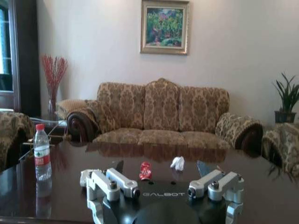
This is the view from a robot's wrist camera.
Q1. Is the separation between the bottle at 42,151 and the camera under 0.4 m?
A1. no

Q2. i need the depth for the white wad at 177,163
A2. ~0.92 m

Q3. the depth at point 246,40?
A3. ~2.50 m

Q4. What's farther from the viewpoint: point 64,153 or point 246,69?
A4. point 246,69

